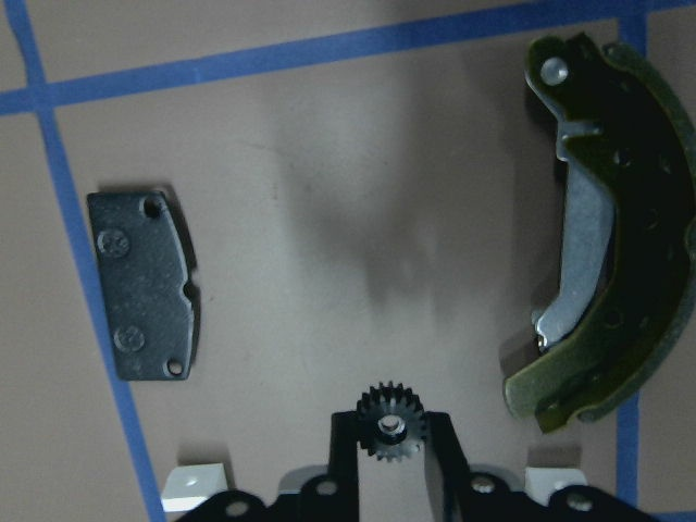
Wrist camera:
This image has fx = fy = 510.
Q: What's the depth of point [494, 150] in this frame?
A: 20.6 cm, roughly.
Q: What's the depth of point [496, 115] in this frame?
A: 20.1 cm, roughly.
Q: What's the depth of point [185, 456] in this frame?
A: 26.9 cm, roughly.
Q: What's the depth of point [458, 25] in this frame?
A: 18.9 cm, roughly.
